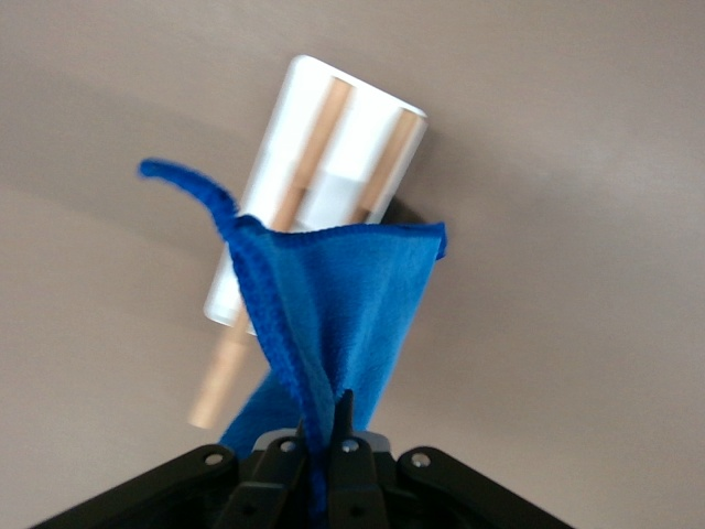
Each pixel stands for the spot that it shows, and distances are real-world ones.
straight-line distance the point at (20, 459) to the point at (252, 225) = 53 cm
the clamped hem seen at (321, 440) range from camera = 12 cm
the point at (607, 432) vs the point at (252, 225) closest = The point at (252, 225)
depth to the point at (630, 481) = 52 cm
